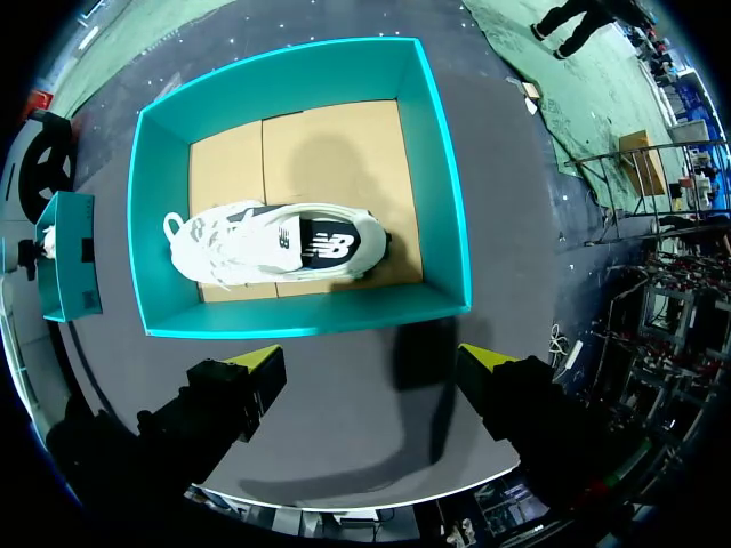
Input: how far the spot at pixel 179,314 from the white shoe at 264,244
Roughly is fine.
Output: 18cm
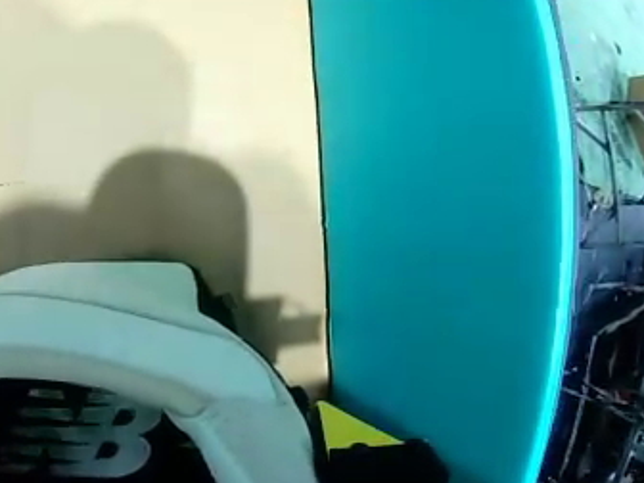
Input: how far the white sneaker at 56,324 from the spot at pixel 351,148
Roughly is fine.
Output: 14cm
